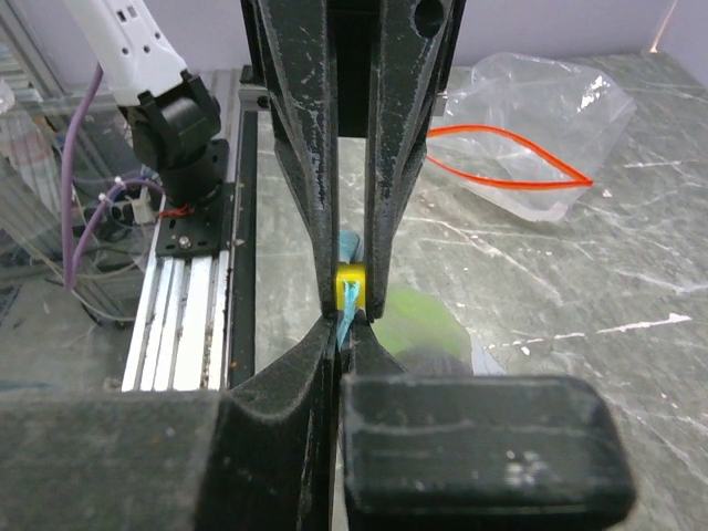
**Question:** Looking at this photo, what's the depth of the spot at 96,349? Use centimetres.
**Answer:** 100 centimetres.

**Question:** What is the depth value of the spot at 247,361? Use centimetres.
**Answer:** About 41 centimetres.

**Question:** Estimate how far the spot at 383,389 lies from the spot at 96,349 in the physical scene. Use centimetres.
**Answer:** Around 116 centimetres.

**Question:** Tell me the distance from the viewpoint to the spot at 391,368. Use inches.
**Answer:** About 4 inches.

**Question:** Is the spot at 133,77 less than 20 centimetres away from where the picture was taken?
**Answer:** No.

